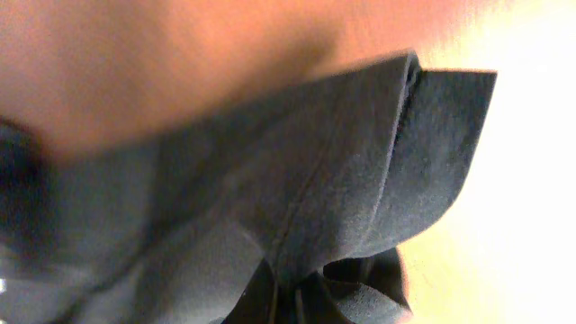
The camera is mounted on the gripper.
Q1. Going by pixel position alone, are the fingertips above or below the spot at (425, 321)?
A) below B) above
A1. B) above

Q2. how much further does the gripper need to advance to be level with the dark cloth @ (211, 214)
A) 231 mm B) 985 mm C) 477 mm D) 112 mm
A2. D) 112 mm

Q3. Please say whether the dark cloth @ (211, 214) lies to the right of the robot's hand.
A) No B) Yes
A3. A) No

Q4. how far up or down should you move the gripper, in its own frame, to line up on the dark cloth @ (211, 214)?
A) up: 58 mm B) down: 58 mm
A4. B) down: 58 mm

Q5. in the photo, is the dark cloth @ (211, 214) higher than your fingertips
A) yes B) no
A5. A) yes

